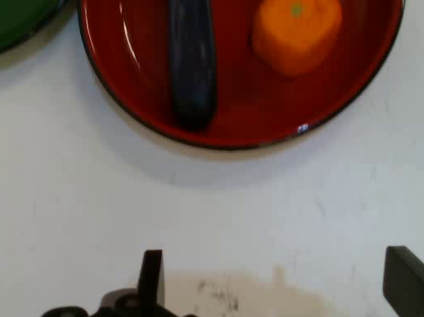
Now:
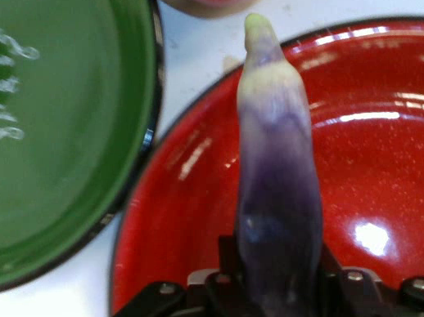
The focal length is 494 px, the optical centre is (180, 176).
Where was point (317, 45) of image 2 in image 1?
out of view
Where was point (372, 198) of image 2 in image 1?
out of view
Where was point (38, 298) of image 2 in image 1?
[48, 65]
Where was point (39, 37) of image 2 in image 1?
out of view
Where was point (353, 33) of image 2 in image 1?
out of view
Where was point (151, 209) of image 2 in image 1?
out of view
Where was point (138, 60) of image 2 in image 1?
out of view
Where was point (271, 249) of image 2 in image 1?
out of view
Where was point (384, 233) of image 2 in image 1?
out of view
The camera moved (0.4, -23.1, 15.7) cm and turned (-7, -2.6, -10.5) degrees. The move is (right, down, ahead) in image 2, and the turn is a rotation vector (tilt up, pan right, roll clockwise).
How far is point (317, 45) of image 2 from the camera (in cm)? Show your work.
Match in image 1: out of view, so can't triangulate
Depth by eye: about 19.9 cm
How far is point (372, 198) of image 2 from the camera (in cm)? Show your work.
Match in image 1: out of view, so can't triangulate
Depth by eye: about 23.1 cm
